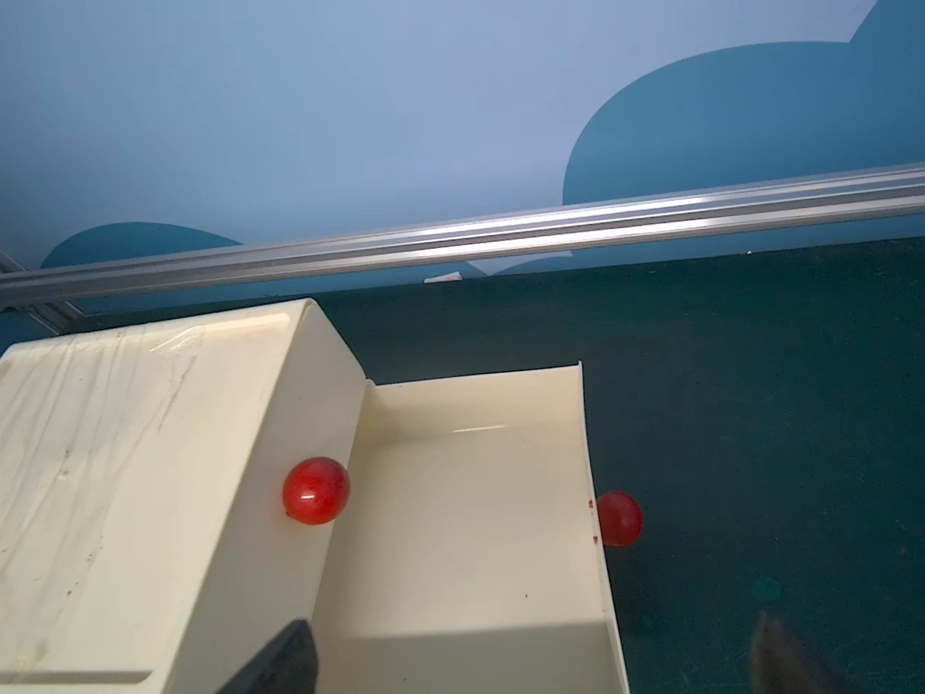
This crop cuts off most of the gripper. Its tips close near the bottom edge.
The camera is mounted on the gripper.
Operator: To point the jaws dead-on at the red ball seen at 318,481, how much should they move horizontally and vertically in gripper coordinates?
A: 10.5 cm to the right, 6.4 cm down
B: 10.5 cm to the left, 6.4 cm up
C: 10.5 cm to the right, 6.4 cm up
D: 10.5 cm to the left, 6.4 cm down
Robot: D
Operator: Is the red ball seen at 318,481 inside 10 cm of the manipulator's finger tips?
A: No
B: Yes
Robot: A
